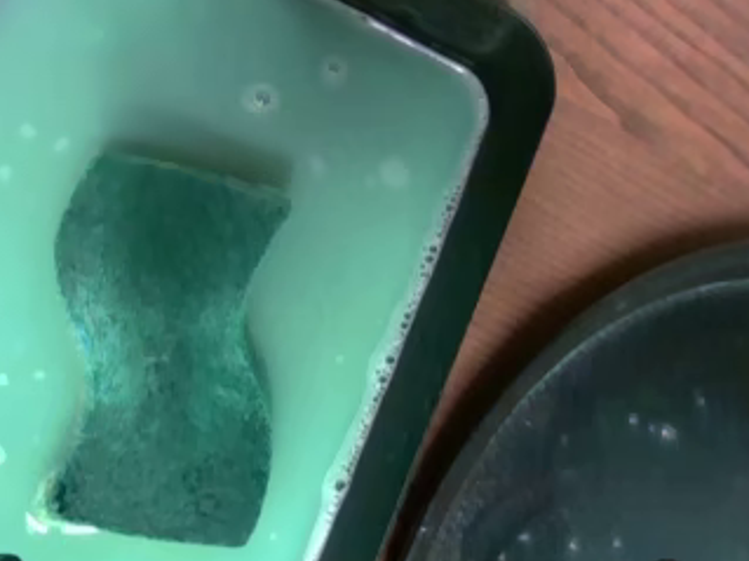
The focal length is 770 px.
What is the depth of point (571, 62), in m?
0.298
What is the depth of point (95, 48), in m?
0.249
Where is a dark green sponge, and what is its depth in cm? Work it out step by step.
Pixel: (170, 226)
Edge pixels: (149, 535), (176, 167)
Size in pixels = sqrt((176 - 149)^2 + (535 - 167)^2) = 369 px
Physical size ≈ 11.1 cm
Distance = focal length * physical size / size in pixels = 770 * 11.1 / 369 = 23.2 cm
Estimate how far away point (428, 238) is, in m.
0.279
